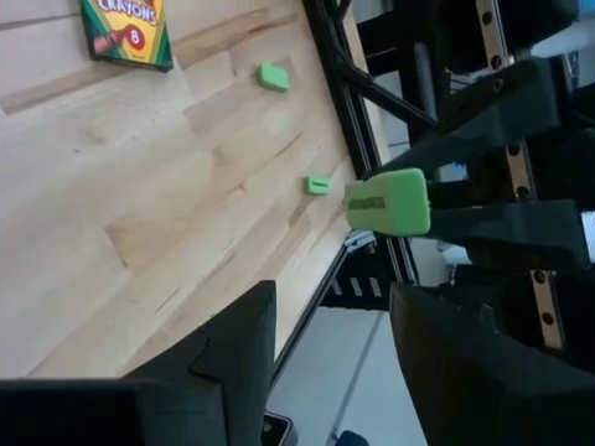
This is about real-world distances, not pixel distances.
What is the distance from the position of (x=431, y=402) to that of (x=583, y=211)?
14.1 centimetres

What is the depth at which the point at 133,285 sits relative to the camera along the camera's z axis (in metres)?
0.298

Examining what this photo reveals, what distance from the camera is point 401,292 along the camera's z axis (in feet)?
0.320

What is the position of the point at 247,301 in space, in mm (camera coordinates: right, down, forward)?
(-11, 18, 91)

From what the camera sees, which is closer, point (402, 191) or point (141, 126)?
point (402, 191)

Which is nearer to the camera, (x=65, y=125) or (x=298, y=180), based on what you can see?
(x=65, y=125)

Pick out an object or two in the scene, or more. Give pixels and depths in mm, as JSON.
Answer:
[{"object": "block", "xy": [391, 203], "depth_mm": 132}]

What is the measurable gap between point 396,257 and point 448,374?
68.4 cm

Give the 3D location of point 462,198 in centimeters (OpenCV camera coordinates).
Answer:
(8.6, -1.3, 20.8)

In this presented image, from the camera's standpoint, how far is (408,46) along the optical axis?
2.811 ft

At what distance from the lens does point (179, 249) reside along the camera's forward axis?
33.9cm

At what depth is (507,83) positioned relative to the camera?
164mm

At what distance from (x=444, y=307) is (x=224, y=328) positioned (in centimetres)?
4.7

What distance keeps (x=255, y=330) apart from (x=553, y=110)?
0.149 meters

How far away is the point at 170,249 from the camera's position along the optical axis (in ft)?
1.082

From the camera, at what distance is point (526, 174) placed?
0.180 meters

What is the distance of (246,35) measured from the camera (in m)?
0.436
